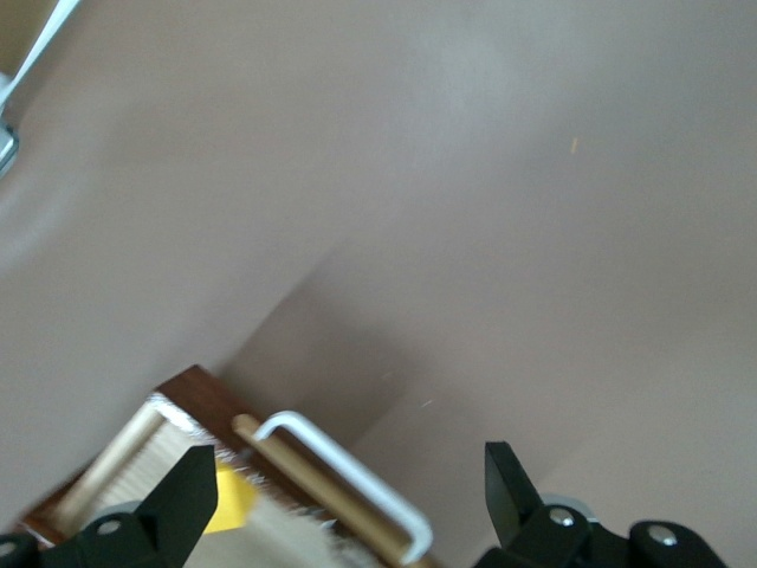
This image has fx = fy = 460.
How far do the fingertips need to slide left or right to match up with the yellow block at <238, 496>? 97 mm left.
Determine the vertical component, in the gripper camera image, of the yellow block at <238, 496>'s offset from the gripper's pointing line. 121 mm down.
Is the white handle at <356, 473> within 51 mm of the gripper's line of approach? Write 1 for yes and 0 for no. 0
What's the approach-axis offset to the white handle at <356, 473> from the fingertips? 180 mm.
